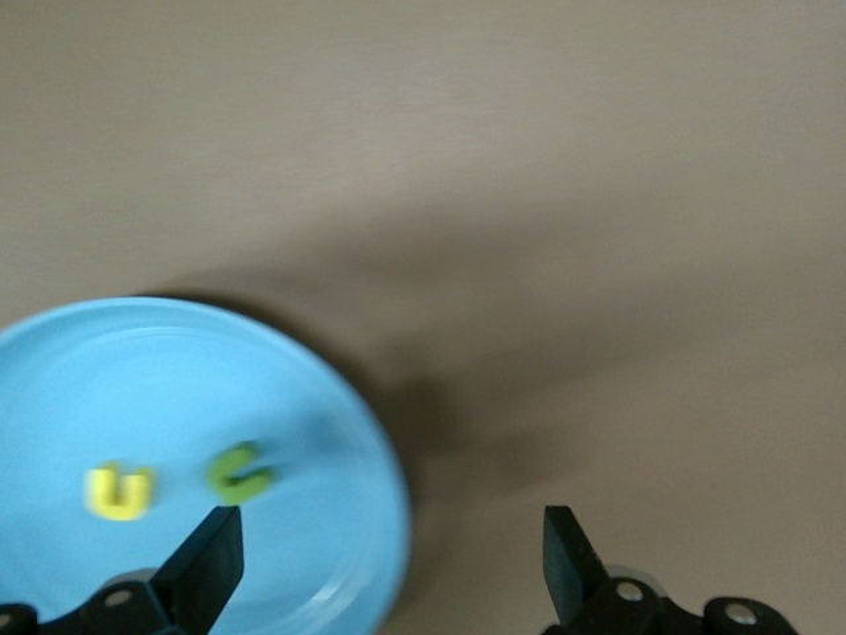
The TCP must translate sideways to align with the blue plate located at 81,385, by 13.2 cm to the left.
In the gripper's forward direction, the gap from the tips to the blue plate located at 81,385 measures 4.8 cm.
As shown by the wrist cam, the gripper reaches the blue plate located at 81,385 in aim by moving up.
